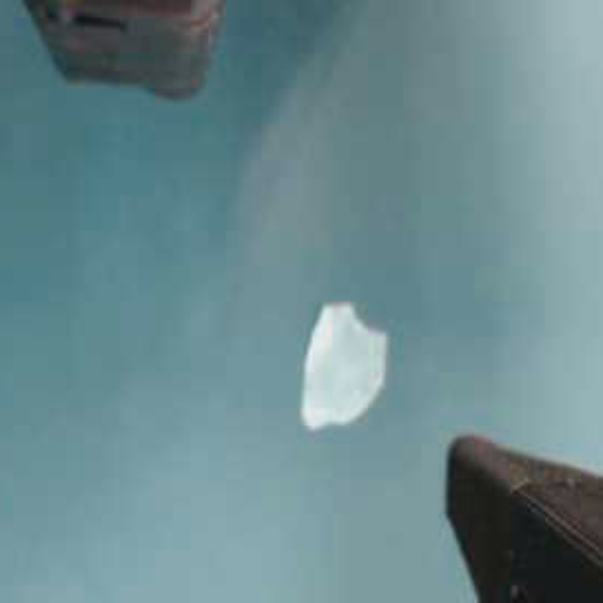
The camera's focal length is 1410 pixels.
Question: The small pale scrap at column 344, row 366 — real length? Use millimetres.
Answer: 18 mm

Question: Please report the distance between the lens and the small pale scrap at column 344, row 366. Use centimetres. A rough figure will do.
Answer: 21 cm

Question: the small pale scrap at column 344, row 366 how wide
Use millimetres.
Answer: 12 mm

